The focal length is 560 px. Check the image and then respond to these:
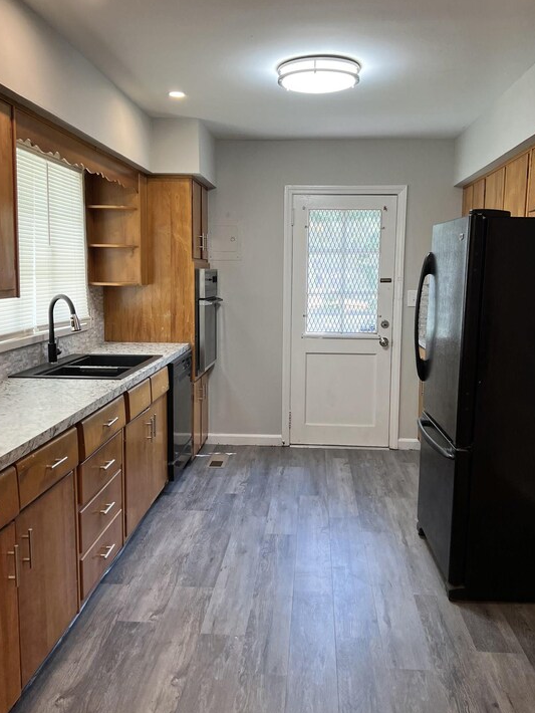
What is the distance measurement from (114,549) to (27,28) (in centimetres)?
223

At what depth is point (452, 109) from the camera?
346 cm

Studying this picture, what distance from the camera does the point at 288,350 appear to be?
4564mm

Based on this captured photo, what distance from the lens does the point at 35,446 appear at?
182cm

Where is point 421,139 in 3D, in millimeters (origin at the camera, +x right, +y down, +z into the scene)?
(1184, -1676, 4250)

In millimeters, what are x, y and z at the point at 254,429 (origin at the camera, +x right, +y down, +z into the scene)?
(-108, 607, 4704)

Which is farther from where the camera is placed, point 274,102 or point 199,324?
point 199,324

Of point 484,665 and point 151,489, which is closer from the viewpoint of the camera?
point 484,665

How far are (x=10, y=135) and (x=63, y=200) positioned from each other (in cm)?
122

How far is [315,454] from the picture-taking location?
4.50m

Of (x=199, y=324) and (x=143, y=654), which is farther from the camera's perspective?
(x=199, y=324)

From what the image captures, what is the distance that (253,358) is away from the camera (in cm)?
460

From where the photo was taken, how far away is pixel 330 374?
459cm

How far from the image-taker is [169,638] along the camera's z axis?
2230 mm

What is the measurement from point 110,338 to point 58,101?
191 centimetres

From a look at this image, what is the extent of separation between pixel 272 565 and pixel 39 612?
1202mm

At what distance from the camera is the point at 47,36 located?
231cm

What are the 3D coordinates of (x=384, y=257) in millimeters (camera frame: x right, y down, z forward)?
(926, -780, 4372)

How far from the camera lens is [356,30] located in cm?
234

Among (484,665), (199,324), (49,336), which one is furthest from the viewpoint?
(199,324)

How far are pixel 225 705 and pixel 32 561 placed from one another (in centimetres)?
79

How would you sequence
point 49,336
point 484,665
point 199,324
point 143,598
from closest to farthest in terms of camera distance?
point 484,665
point 143,598
point 49,336
point 199,324

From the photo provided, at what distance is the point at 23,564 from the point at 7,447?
1.28 ft
